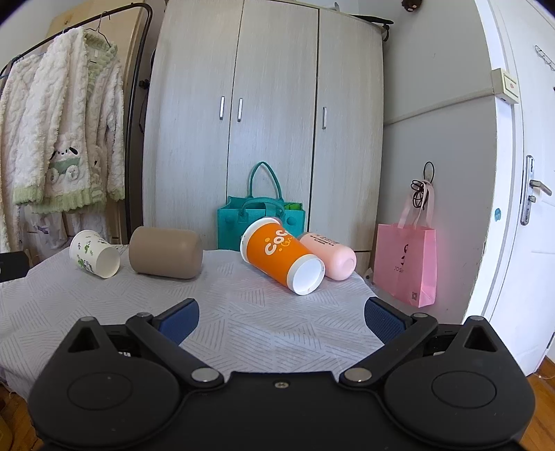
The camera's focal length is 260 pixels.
From where this photo was taken, how far away is the spot at (283, 131)?
Answer: ~97.4 centimetres
What depth would a depth sensor at the camera report for the spot at (122, 197)?
Answer: ~84.7 centimetres
Check whether the camera can see a pink cup.
Answer: yep
